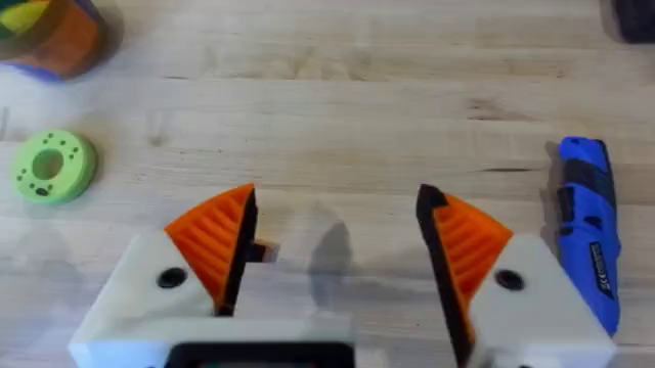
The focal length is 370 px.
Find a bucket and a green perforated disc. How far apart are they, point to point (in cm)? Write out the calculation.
Bucket: at (53, 44), depth ≈ 40.6 cm
Green perforated disc: at (53, 169), depth ≈ 44.2 cm
Offset in the image plane ≈ 13.8 cm
Depth offset = 44.2 - 40.6 = 3.6 cm
Distance = √(offset in the image plane² + depth offset²) = √(13.8² + 3.6²) = 14.3 cm
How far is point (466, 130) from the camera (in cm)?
42.4
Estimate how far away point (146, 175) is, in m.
0.436
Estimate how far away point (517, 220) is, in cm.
39.8
